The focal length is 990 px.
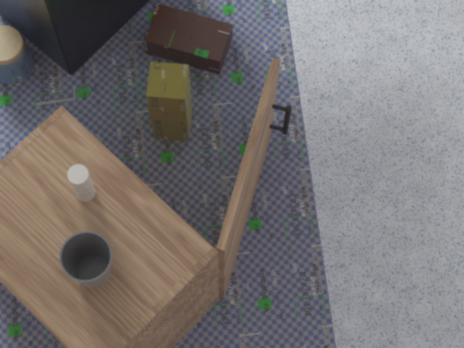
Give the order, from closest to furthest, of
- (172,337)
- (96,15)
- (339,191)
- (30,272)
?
(30,272), (172,337), (96,15), (339,191)

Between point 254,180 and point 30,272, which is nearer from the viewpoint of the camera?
point 30,272

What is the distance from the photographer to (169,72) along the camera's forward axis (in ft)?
5.955

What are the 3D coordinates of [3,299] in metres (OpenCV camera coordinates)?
(-0.434, 0.239, 1.890)

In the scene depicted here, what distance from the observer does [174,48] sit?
1.998 m

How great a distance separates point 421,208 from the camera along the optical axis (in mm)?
2684

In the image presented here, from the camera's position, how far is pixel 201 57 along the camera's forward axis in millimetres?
1996

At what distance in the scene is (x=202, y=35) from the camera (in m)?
2.008

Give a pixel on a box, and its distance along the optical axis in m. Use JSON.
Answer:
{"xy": [188, 38], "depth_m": 2.005}

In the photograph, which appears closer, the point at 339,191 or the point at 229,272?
the point at 229,272

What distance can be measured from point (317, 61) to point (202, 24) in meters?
0.864

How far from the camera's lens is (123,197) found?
157.8 centimetres

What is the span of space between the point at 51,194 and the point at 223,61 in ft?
1.971

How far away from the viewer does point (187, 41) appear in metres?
2.003

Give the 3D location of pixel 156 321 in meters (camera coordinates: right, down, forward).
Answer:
(-0.118, 0.232, 1.562)

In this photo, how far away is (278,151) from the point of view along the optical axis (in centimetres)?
199.4

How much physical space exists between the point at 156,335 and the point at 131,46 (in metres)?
0.687

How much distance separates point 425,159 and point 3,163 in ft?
4.755

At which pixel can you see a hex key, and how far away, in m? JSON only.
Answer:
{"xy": [61, 100], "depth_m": 2.020}
